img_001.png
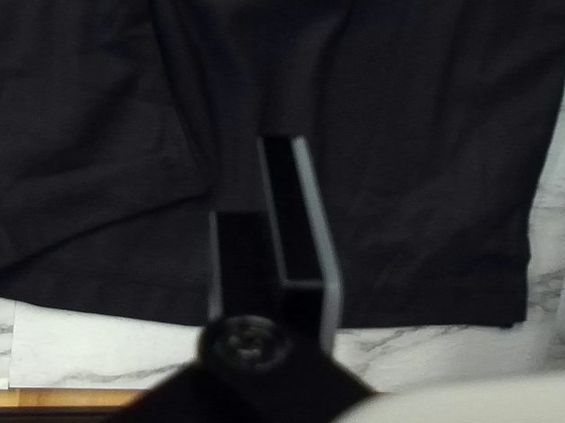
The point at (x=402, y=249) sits 520 mm from the camera.
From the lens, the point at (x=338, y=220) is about 504 mm away.
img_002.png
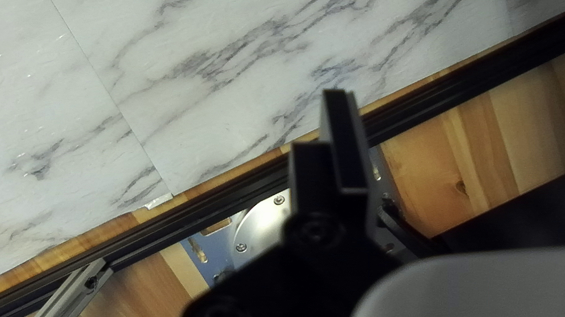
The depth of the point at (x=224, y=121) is 510 mm.
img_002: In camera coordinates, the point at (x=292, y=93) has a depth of 510 mm.
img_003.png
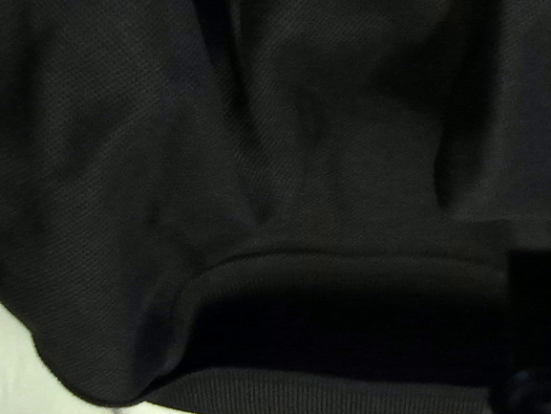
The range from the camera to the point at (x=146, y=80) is 215 mm.
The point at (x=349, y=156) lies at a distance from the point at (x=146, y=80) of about 67 mm.
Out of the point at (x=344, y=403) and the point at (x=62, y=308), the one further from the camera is the point at (x=344, y=403).
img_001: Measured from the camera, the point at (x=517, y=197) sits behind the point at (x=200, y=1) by 90 mm.
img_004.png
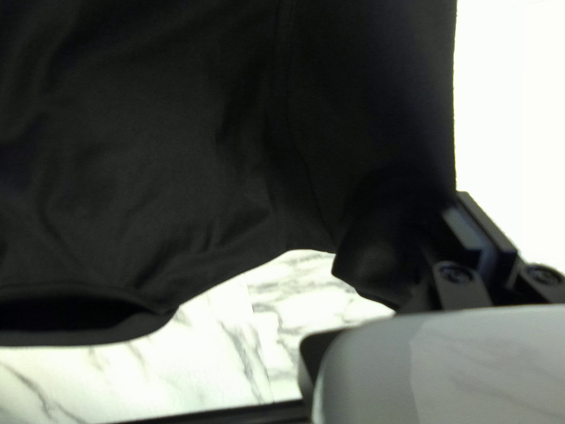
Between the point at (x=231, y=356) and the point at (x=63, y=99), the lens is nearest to the point at (x=63, y=99).
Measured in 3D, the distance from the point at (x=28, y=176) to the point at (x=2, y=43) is 74 mm.
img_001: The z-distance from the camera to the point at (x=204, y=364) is 105 mm.
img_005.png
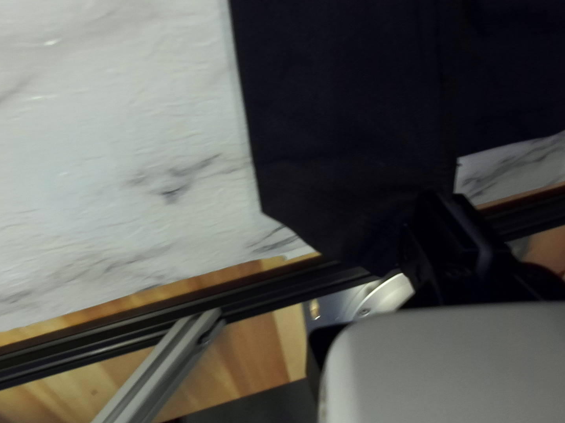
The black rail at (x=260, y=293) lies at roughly 278 mm from the camera.
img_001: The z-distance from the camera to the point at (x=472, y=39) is 497 mm.
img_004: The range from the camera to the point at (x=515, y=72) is 255 mm.
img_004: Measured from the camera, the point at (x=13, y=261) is 290 mm away.
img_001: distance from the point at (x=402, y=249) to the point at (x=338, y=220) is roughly 41 mm
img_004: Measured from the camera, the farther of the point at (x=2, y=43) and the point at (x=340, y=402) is the point at (x=2, y=43).
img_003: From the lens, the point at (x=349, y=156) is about 264 mm away.
